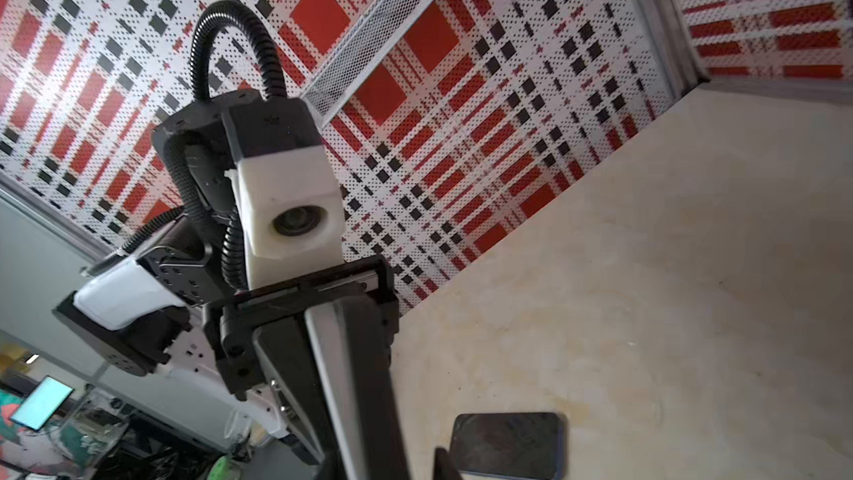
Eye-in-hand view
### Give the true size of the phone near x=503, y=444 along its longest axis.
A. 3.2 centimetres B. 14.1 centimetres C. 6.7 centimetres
B

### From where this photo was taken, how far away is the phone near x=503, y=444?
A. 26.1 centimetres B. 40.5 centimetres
B

